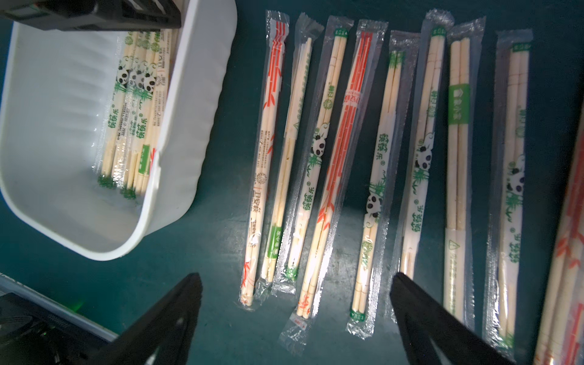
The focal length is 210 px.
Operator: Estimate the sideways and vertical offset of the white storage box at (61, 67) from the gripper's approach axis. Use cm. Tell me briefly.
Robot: The gripper should go 23.7 cm left and 8.5 cm up.
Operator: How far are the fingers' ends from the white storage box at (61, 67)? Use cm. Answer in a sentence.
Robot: The gap between the jaw tips and the white storage box at (61, 67) is about 30.3 cm.
